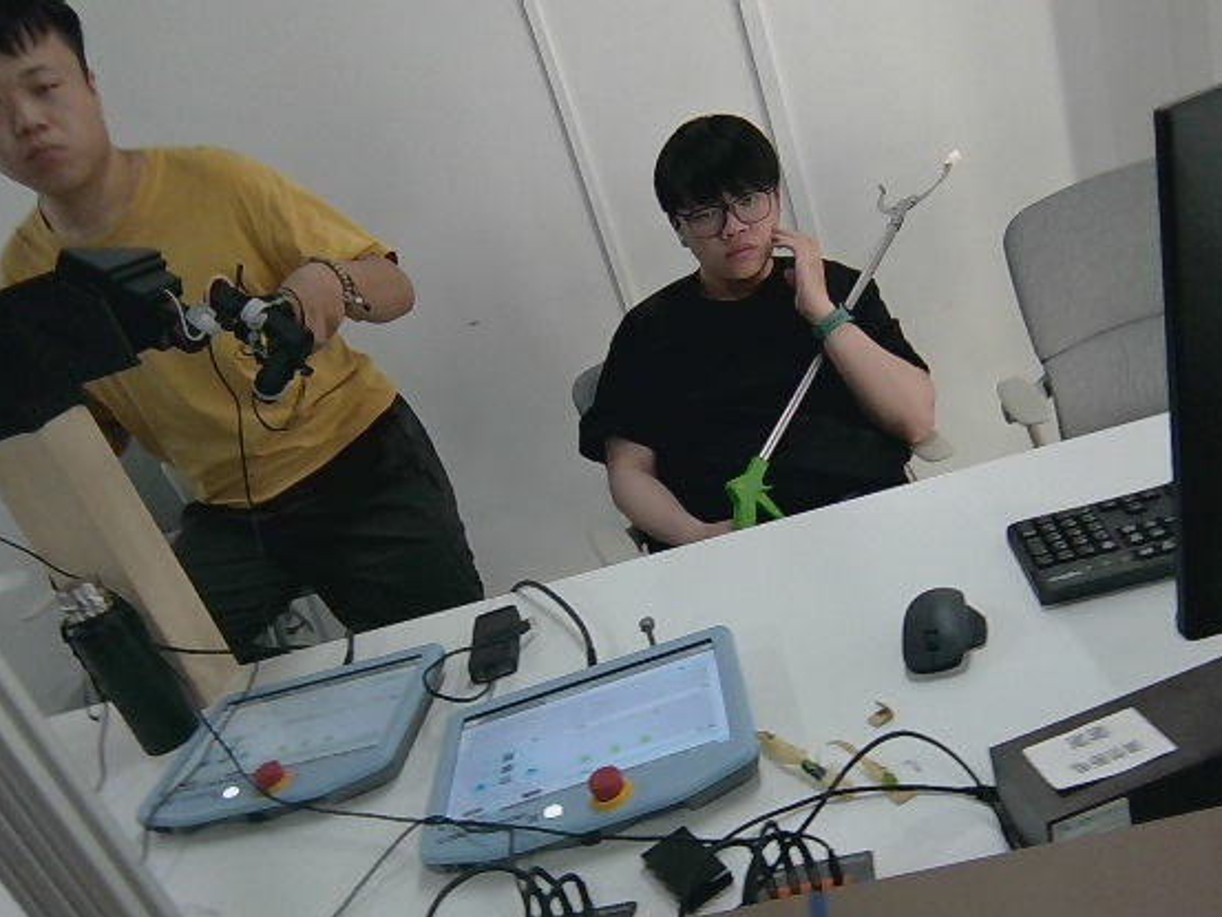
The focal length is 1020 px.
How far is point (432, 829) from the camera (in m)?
0.866
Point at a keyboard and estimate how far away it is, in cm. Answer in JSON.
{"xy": [1114, 542], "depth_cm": 94.1}
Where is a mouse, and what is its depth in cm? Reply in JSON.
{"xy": [942, 628], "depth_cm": 89.0}
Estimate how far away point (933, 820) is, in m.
0.742
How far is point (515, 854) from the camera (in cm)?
82.1
